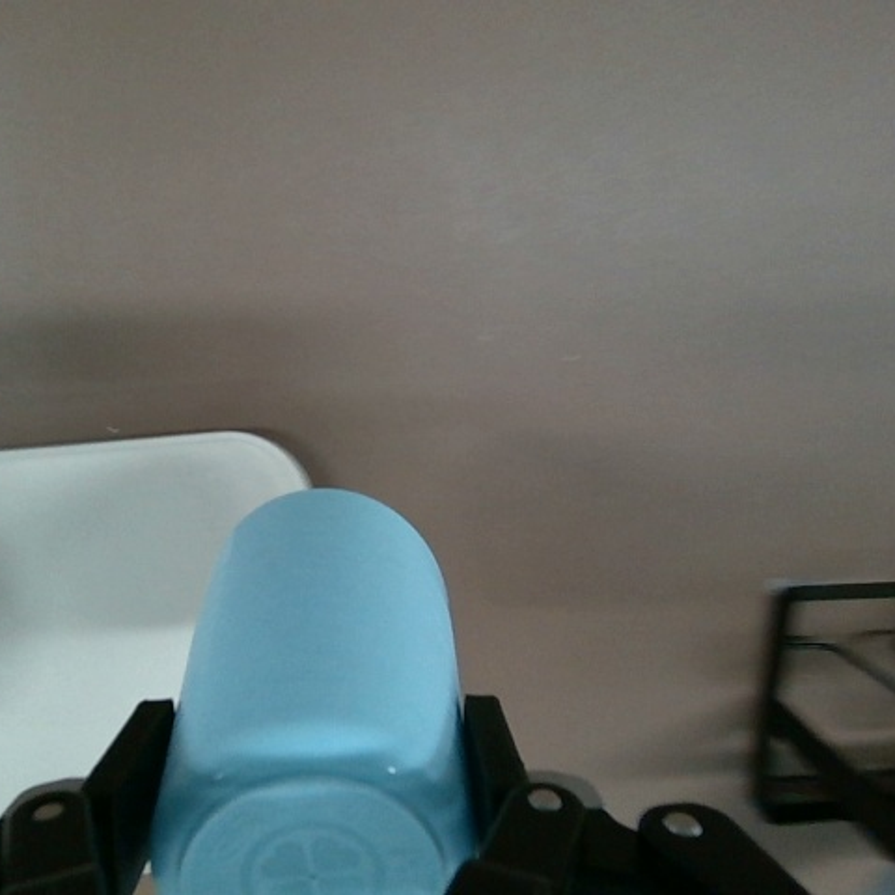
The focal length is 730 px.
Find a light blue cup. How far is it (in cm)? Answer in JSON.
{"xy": [316, 782], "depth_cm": 11.4}
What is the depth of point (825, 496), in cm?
33.4
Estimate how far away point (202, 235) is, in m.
0.289
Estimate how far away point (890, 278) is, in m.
0.309
